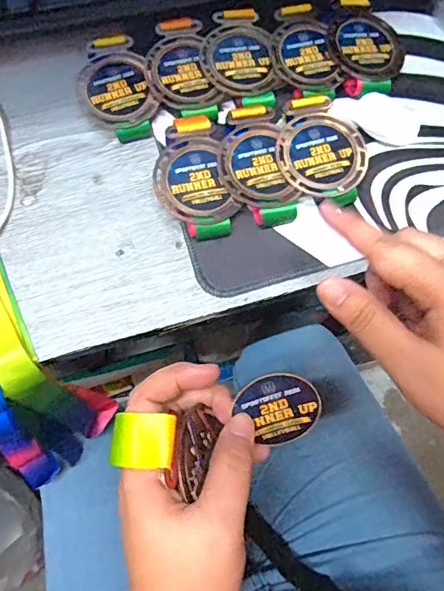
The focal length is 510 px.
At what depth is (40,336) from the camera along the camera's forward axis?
0.34m

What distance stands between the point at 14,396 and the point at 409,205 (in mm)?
313

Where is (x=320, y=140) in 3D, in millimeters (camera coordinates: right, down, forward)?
(71, -113, 367)

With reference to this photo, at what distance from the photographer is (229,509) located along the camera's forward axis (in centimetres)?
23.1

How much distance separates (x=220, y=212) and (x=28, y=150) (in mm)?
161

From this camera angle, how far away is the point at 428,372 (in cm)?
23.4

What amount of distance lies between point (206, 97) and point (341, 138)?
0.11m

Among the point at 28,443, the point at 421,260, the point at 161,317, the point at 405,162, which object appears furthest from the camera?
the point at 28,443

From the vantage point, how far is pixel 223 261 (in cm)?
35.9

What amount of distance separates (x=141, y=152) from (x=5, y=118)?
112 millimetres

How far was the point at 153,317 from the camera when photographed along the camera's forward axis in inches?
13.62

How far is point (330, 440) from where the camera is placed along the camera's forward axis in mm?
523

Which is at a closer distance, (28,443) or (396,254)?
(396,254)

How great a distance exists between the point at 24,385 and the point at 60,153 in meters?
0.17

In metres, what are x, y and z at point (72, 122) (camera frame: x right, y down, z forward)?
(-0.117, -0.136, 0.393)

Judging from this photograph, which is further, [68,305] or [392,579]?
[392,579]

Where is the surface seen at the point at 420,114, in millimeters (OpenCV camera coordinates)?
(159, -145, 402)

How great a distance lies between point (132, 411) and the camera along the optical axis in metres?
0.25

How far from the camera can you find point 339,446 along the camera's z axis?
0.51 meters

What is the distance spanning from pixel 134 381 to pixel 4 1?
1.572 ft

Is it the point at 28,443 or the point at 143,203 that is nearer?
the point at 143,203

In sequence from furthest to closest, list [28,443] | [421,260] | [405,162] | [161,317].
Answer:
1. [28,443]
2. [405,162]
3. [161,317]
4. [421,260]

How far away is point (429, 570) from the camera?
1.386 feet
